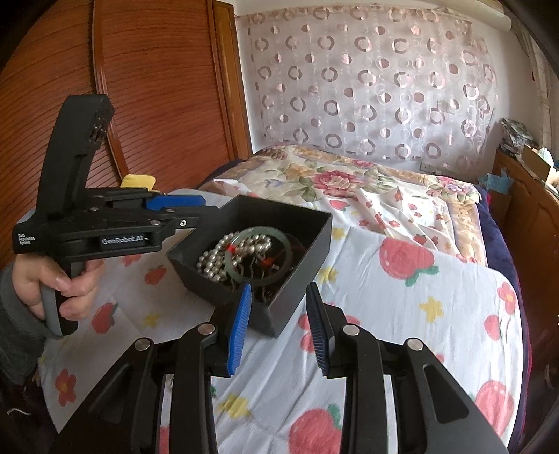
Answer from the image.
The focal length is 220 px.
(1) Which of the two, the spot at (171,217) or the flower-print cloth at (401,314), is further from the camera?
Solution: The flower-print cloth at (401,314) is further.
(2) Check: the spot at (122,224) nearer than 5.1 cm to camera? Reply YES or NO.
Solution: NO
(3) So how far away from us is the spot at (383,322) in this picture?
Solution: 17.4 cm or so.
